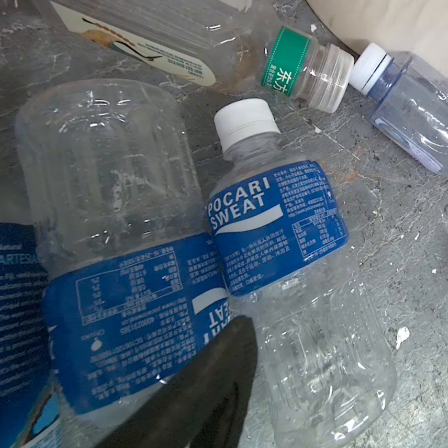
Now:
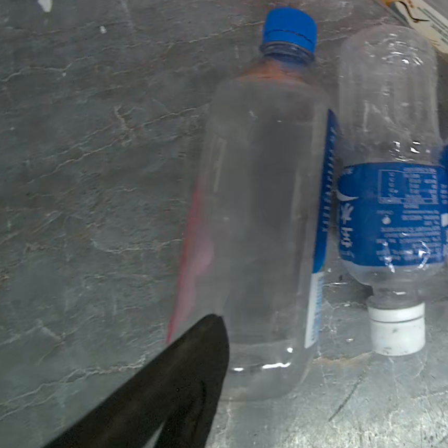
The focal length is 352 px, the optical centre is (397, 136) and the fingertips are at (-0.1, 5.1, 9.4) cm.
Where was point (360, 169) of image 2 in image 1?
[54, 287]
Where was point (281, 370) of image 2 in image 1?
out of view
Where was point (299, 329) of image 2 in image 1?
out of view
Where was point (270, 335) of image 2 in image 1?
out of view
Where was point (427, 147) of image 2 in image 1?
[161, 221]
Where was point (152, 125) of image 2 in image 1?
out of view
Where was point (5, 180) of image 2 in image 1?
out of view
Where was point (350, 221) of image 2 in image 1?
[54, 360]
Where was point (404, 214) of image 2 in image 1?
[124, 325]
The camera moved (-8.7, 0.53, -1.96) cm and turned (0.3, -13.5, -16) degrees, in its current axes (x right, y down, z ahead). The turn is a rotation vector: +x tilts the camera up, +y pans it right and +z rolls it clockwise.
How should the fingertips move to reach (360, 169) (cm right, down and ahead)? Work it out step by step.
Same point in image 1: (54, 287)
Lens distortion: small
Without the rotation = (54, 287) rotated by (-0.3, 13.5, 16) degrees = (165, 190)
Disparity in x = 165 - 360 = -195 px
Pixels from centre = 165 - 397 = -232 px
Depth = (focal length * move right - pixels from centre * move ahead) / disparity = (352 * (-8.7) - (-232) * (-1.96)) / (-195) = (-3062.4 - 454.72) / (-195) = -3517.12 / (-195) = 18.0 cm
Right of the camera = (x - centre x) * depth / focal length = (360 - 397) * 18.0 / 352 = -1.9 cm
Down from the camera = (y - centre y) * depth / focal length = (169 - 136) * 18.0 / 352 = 1.7 cm
Offset = (right, down, depth) - fingertips = (-1.9, 1.7, 18.0) - (-0.1, 5.1, 9.4) = (-1.8, -3.4, 8.6) cm
Would closing now pinch that exact spot? no
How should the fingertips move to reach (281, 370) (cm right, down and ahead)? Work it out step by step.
Same point in image 1: out of view, so can't triangulate
Depth ~ 15.3 cm
Right of the camera ~ -5.0 cm
Down from the camera ~ 9.5 cm
Offset = (right, down, depth) - fingertips = (-5.0, 9.5, 15.3) - (-0.1, 5.1, 9.4) = (-4.9, 4.4, 5.9) cm
Would closing now pinch that exact spot? no
